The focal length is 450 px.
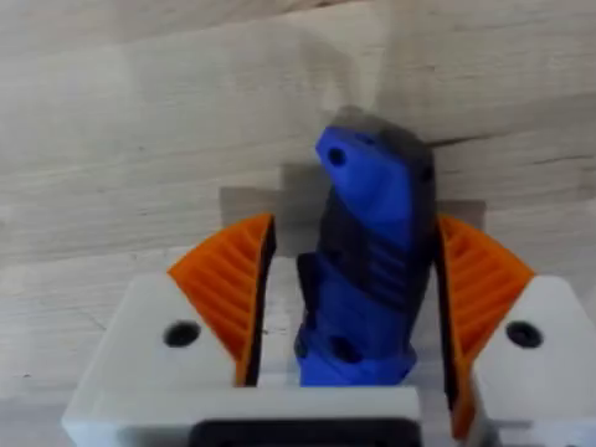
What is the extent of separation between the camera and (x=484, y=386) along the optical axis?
0.097m

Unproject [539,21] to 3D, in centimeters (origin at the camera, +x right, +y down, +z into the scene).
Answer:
(8.5, -7.1, 15.1)

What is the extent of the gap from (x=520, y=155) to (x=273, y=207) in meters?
0.103

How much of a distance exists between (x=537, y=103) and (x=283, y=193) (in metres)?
0.105

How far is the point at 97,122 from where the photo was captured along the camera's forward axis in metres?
0.190

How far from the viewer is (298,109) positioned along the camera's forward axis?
176mm

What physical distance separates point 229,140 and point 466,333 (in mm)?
118

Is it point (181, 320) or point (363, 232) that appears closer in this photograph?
point (181, 320)

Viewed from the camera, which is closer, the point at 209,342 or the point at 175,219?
the point at 209,342

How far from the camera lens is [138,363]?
0.355 feet

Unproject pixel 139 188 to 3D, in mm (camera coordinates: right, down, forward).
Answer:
(-67, -15, 202)

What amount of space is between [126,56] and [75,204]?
0.240 feet

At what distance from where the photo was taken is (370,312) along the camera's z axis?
7.02 inches

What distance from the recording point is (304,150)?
18.3 centimetres

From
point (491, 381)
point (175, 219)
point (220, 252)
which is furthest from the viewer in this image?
point (175, 219)

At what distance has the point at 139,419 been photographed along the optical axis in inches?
3.74

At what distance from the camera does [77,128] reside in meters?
0.193

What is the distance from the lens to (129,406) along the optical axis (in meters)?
0.098

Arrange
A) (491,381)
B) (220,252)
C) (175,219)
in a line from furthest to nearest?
(175,219), (220,252), (491,381)

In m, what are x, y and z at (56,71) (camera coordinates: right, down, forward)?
(-0.092, -0.058, 0.182)

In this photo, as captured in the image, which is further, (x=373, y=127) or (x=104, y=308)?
(x=104, y=308)

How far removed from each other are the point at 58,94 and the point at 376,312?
0.495ft

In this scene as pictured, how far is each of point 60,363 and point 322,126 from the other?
0.204m
